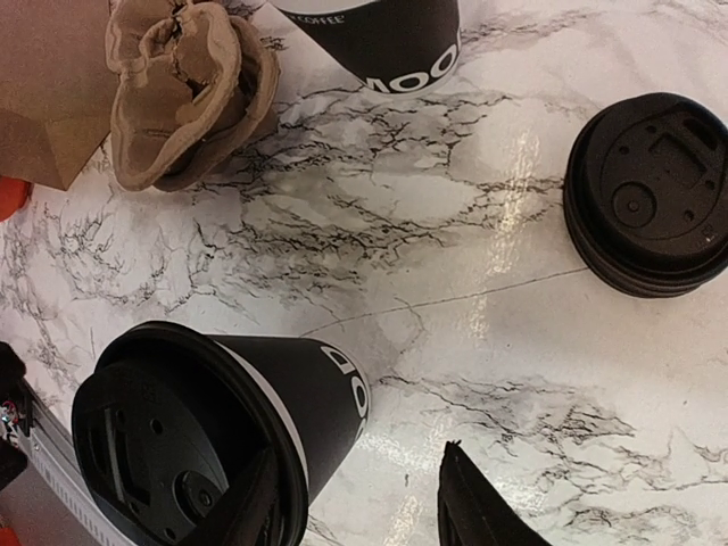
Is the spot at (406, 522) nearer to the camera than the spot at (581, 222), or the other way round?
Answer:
spot at (581, 222)
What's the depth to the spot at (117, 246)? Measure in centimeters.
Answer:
28.5
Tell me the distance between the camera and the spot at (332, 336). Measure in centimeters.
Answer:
20.9
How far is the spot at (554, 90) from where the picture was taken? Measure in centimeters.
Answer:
17.1
